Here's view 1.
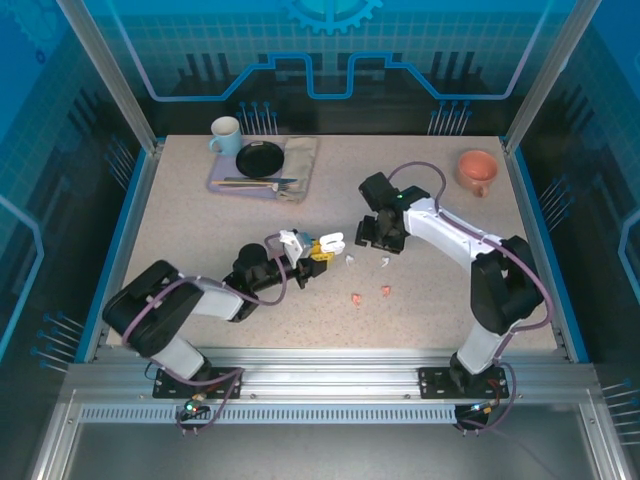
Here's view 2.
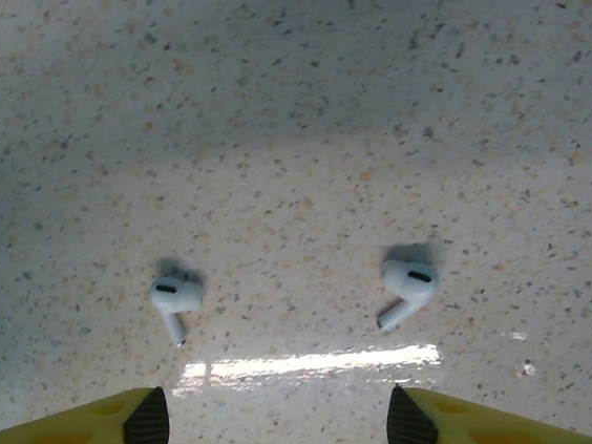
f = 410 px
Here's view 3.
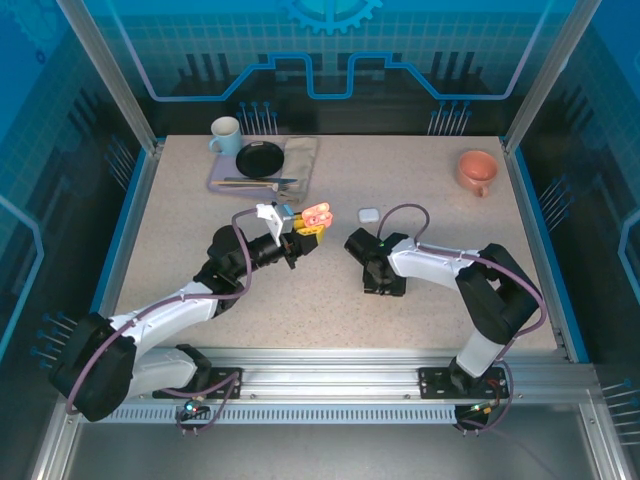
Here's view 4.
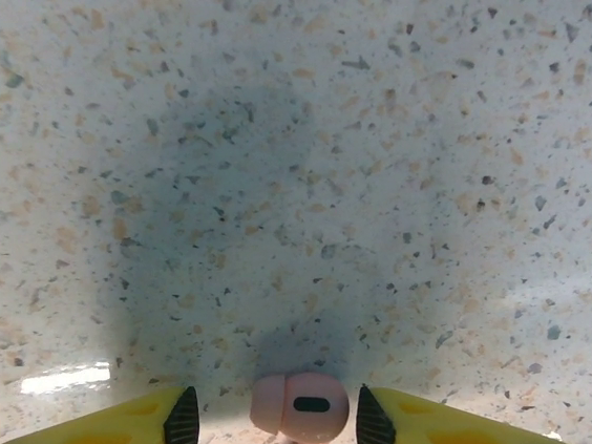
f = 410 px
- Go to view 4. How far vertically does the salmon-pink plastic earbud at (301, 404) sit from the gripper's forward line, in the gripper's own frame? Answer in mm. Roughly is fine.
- Shift 5mm up to line up.
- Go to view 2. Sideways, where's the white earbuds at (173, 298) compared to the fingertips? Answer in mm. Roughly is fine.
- Roughly 42mm left for the white earbuds at (173, 298).
